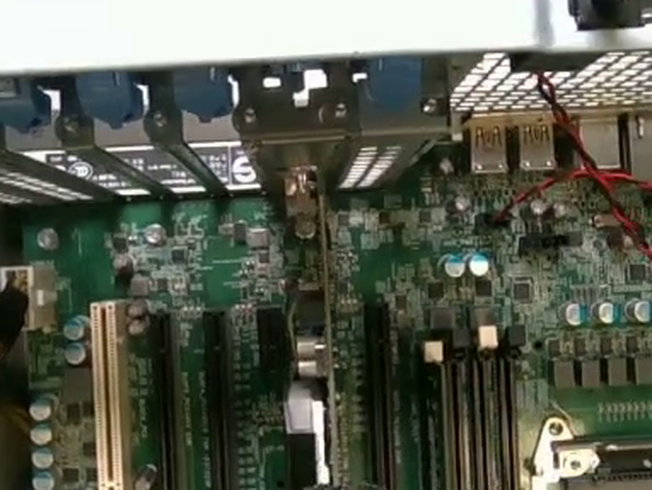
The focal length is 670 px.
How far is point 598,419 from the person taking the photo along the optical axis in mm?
264

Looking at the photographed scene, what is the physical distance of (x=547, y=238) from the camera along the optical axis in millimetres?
259

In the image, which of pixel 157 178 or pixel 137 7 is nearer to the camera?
pixel 137 7

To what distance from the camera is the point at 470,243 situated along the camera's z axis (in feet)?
0.868

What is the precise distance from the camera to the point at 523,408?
263 mm

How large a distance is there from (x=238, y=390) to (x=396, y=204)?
0.095 meters

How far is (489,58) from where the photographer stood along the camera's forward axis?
177 mm

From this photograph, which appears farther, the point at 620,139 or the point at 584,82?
the point at 620,139

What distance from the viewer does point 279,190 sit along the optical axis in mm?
252

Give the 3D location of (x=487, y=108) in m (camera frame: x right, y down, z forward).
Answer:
(0.054, -0.046, 0.228)

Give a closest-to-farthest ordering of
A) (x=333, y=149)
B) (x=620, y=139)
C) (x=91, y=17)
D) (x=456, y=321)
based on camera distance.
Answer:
(x=91, y=17), (x=333, y=149), (x=620, y=139), (x=456, y=321)

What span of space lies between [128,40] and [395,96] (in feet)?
0.192

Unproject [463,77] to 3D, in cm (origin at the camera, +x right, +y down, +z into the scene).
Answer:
(3.4, -4.2, 17.1)

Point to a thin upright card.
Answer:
(306, 354)

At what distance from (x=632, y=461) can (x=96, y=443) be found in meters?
0.208

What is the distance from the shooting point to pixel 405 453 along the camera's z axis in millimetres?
260

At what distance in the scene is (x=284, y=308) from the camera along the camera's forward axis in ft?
0.842

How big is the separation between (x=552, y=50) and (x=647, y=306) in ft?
0.580
